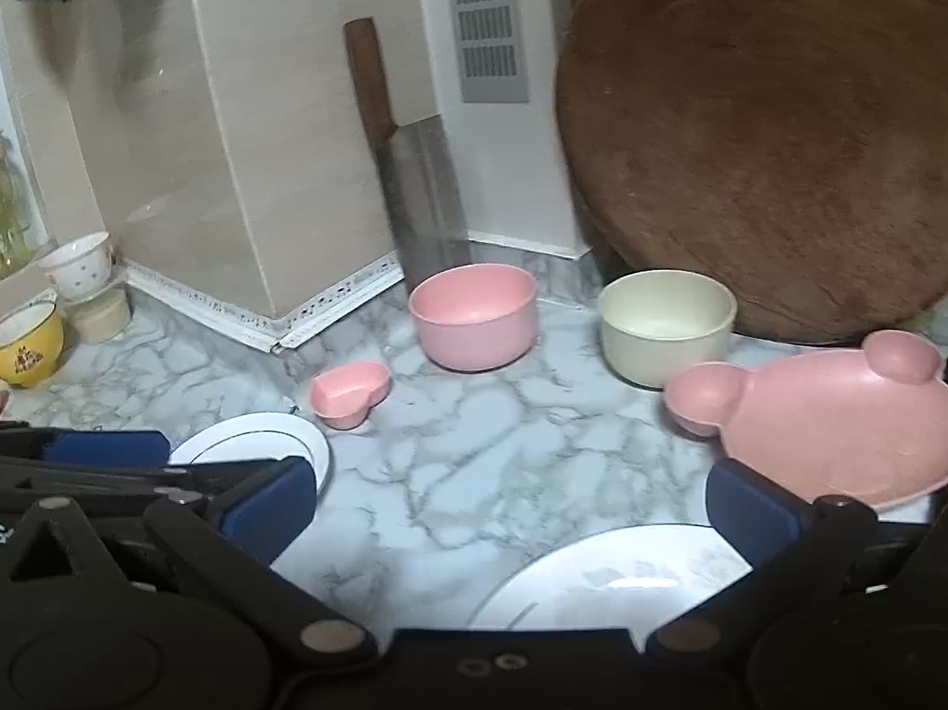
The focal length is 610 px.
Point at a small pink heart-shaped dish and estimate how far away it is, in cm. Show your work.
Position in the image: (350, 391)
Endpoints: (313, 411), (390, 378)
Size in pixels = sqrt((390 - 313)**2 + (411 - 378)**2) = 84 px
Physical size ~ 7.2 cm
Depth = focal length * physical size / size in pixels = 610 * 7.2 / 84 = 52.3 cm
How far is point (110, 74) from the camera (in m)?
0.505
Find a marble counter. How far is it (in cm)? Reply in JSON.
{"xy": [486, 484], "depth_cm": 40.9}
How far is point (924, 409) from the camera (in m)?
0.378
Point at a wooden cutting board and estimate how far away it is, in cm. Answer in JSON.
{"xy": [787, 119], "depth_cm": 40.3}
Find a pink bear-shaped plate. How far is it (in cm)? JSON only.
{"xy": [835, 419], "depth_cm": 40.6}
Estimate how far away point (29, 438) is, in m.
0.173
